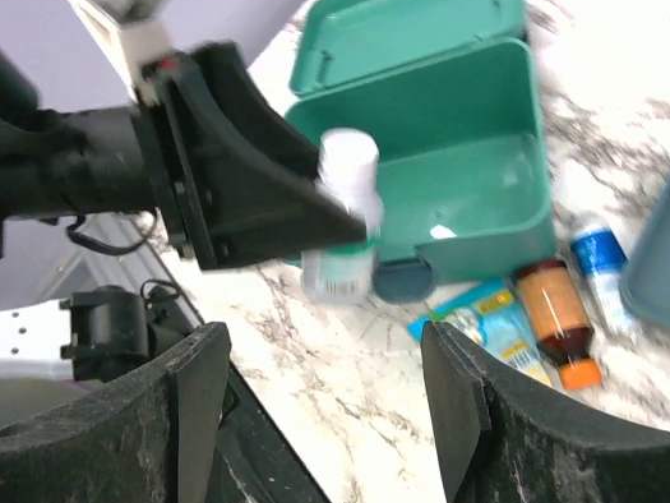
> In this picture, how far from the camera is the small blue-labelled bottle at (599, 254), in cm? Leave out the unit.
38
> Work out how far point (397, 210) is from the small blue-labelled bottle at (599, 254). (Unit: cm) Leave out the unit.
20
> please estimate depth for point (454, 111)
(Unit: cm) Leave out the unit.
46
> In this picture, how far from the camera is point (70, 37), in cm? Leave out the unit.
58
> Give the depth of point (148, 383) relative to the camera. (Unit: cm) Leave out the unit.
10
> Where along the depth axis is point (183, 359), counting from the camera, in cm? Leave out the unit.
11
